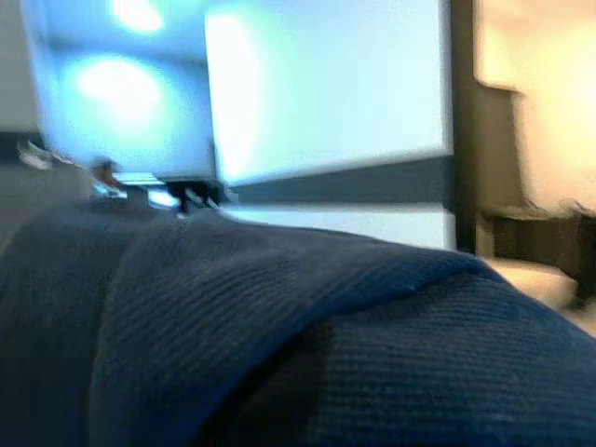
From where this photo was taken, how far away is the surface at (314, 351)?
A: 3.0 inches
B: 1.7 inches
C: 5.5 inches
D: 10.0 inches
A
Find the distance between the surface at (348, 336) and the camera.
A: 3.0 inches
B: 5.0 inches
A
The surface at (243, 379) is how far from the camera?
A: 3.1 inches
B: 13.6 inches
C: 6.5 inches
A
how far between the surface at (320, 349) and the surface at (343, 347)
0.2 inches.
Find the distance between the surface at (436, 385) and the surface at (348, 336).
0.9 inches.
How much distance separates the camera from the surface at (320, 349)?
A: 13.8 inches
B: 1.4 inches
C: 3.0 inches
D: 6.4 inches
C
